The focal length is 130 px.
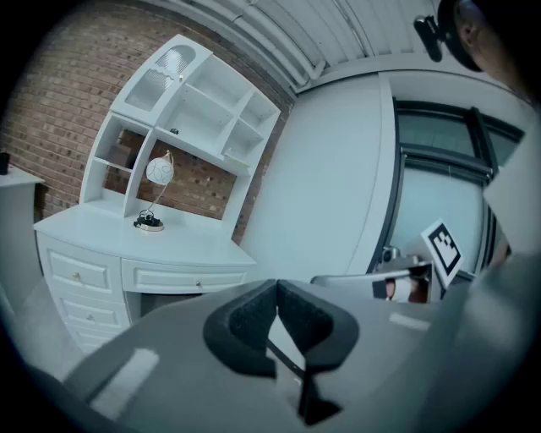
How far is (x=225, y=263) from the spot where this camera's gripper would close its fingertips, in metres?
0.539

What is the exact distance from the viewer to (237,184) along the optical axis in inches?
41.35

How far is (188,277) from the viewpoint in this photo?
450mm

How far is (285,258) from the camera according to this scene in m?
0.942

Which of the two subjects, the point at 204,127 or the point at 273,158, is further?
the point at 273,158

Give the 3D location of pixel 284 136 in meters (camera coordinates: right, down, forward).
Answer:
(0.135, -0.901, 1.299)

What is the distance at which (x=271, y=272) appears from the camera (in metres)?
0.992

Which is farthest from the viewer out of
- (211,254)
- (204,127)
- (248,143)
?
(248,143)

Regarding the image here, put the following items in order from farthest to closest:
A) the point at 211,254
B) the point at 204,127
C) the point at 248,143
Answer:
the point at 248,143 → the point at 204,127 → the point at 211,254

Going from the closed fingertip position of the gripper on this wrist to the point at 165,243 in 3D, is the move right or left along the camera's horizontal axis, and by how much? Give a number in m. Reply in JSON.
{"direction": "left", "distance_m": 0.500}

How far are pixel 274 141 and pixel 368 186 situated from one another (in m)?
1.094

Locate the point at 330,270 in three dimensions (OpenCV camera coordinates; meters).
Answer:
(0.351, 0.328, 0.707)

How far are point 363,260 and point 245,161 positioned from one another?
110.7 centimetres

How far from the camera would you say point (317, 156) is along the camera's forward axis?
952 mm

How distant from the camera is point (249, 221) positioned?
1.338 metres

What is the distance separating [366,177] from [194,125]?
125.1 cm

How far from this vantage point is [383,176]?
59.7 centimetres

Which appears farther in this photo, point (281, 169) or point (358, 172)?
point (281, 169)

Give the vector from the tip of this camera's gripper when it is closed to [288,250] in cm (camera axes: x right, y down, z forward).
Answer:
(11.4, 20.6, 82.9)

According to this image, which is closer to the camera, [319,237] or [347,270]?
[347,270]

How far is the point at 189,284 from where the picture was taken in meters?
0.459

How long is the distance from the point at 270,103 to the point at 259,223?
1083 mm

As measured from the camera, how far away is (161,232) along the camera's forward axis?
547mm

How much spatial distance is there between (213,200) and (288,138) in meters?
1.009

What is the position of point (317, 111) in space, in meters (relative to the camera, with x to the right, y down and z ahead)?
(0.463, -1.087, 1.056)

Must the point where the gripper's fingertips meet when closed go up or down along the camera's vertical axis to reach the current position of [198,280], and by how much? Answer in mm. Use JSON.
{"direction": "down", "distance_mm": 229}

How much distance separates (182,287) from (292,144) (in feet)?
4.607
